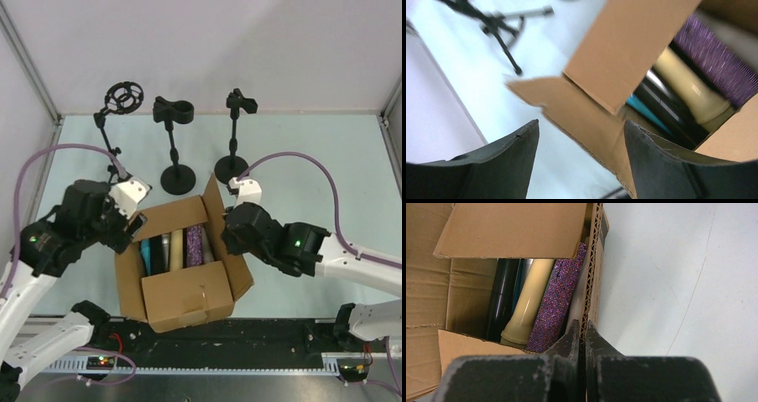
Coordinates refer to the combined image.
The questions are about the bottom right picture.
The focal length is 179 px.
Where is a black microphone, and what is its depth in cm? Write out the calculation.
Position in the image: (501, 300)
Edge pixels: (490, 297), (512, 301)
Size in the image = sqrt((512 - 490)^2 + (301 - 297)^2) = 22 px
Physical size ≈ 3.9 cm
Depth = focal length * physical size / size in the image = 179 * 3.9 / 22 = 31.7 cm
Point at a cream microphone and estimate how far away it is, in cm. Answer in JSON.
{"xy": [528, 298], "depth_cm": 26.9}
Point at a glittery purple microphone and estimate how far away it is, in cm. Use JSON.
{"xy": [557, 302], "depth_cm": 25.1}
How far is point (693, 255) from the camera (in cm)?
28.1
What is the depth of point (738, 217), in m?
0.27
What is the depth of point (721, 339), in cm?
27.0
